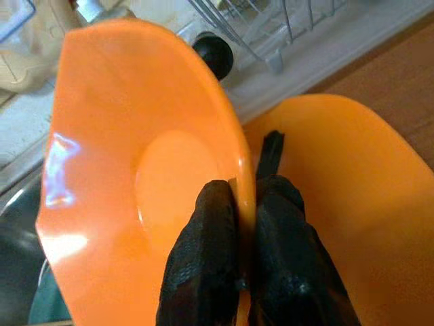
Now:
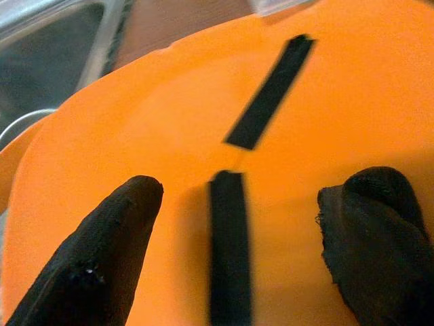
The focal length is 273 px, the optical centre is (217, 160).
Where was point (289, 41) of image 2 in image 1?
[264, 138]
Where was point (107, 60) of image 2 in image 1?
hidden
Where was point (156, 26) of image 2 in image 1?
hidden
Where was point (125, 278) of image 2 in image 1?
on the gripper
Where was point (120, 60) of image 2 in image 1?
hidden
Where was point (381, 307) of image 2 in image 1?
on the gripper
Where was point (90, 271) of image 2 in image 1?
on the gripper
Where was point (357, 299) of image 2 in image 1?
on the gripper
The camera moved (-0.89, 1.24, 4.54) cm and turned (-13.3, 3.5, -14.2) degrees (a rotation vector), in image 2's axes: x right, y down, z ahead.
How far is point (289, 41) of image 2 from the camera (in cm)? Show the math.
Same point in image 1: (264, 138)
Lens distortion: small
Corrected for the turn = (264, 138) rotated by (13.3, -3.5, 14.2) degrees = (261, 84)
Disparity in y = 84 - 41 = 43 px
Pixels from centre = 84 - 160 = -76 px
Depth = (focal length × move down - pixels from centre × move ahead) / disparity = (273 × 1.24 - (-76) × 4.54) / 43 = (338.52 - (-345.04)) / 43 = 683.56 / 43 = 15.9 cm
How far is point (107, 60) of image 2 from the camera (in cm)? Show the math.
Same point in image 1: hidden, so can't triangulate
Depth ≈ 25.7 cm
